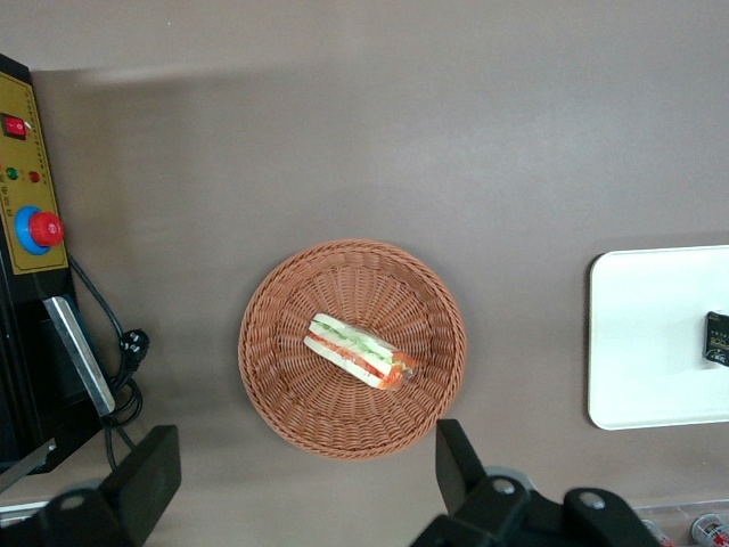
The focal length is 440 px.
> If I'm looking through this camera, how far away is the basket at x=273, y=376 in cm? Answer in a sentence.
That's 60.1 centimeters.
> Estimate how far from the lens pixel x=531, y=226 is. Measure in cm. Tell me briefly.
61.6 centimeters.
> What's the 3D distance pixel x=130, y=41 to the basket at x=273, y=376 in cm? Tell me briefly.
Around 47.4 centimeters.
> Along the viewing direction, how far away is pixel x=243, y=256 in cm? Tell me briefly.
Close to 60.2 centimeters.
> In this photo, does pixel x=146, y=446 lie less than 7 centimeters from the point the shot was taken from? Reply YES or NO.
NO
> From the camera, how far is pixel x=142, y=120 in cm? Answer in a sentence.
The depth is 57.5 centimeters.
